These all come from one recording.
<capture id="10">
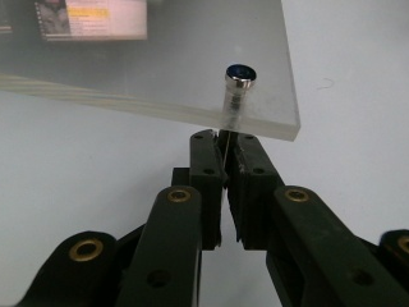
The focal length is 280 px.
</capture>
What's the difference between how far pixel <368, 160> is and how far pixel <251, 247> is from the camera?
It's 2.7 inches deeper.
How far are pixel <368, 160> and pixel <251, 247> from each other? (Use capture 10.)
~4.1 inches
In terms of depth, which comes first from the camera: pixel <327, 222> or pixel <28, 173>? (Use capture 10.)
Pixel <327, 222>, it seems.
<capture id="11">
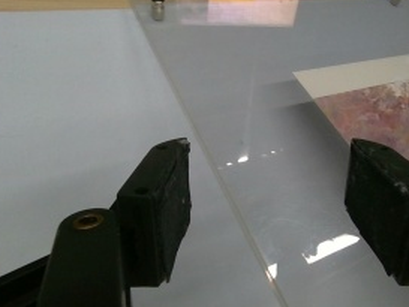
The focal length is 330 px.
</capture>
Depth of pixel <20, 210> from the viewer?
It's about 5.7 inches away.
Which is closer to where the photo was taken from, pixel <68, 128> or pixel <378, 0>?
Should be pixel <68, 128>.
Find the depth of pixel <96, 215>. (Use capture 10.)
Somewhere near 4.7 inches.
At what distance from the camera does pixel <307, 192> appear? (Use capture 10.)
Pixel <307, 192> sits about 3.0 inches away.
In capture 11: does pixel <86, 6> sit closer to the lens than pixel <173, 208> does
No
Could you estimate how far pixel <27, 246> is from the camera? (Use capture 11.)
Looks like 5.4 inches.
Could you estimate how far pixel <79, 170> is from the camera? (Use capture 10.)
It's roughly 5.1 inches from the lens.
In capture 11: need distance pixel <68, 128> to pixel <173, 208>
It comes to 3.9 inches.
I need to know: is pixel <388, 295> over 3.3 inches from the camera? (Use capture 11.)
Yes
